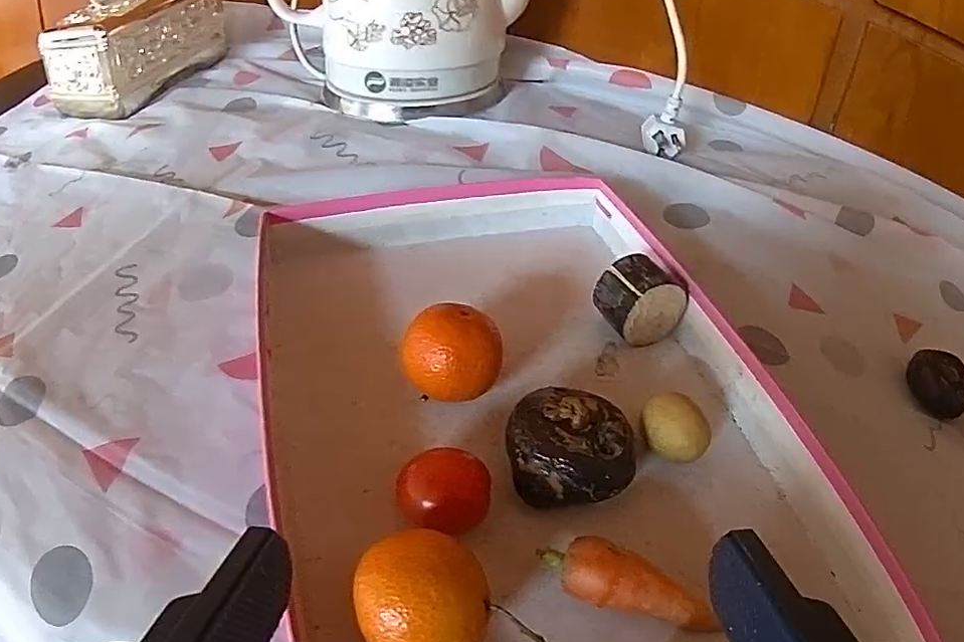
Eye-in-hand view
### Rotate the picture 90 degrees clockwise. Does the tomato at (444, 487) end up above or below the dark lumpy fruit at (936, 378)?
above

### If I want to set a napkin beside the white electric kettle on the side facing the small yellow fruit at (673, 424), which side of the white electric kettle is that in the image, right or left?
right

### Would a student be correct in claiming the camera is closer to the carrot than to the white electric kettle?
yes

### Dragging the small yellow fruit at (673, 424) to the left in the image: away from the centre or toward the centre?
toward the centre

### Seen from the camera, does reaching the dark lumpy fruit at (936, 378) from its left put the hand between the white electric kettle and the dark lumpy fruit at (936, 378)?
yes

